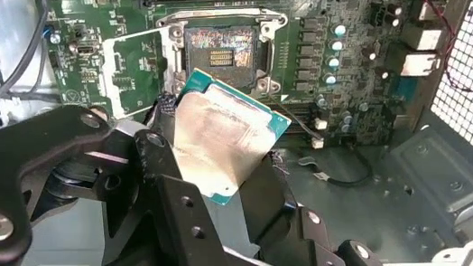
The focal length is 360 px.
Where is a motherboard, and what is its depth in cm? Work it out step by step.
Position in the image: (322, 34)
Opposite edges: (50, 47), (440, 47)
Size in pixels = 440 − 50 = 390 px
Physical size ≈ 30.2 cm
Distance = focal length × physical size ÷ size in pixels = 360 × 30.2 ÷ 390 = 27.9 cm
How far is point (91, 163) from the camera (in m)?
0.101
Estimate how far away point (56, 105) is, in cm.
34.1
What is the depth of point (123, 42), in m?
0.290
